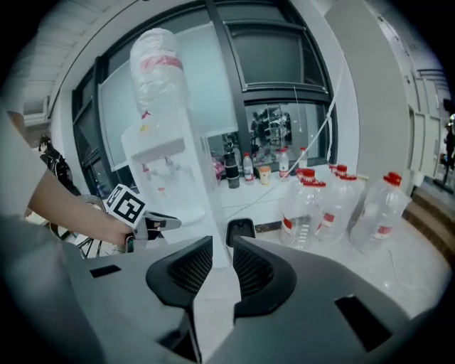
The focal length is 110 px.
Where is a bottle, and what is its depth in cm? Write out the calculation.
Location: (249, 175)
Edges: (246, 152), (249, 184)
Apparent size = sqrt((249 - 246)^2 + (184 - 152)^2) = 32 px
Physical size: about 22.5 cm
Depth = focal length * physical size / apparent size = 110 * 22.5 / 32 = 77.3 cm
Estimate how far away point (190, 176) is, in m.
0.387
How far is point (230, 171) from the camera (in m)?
0.715
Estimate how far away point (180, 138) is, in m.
0.313
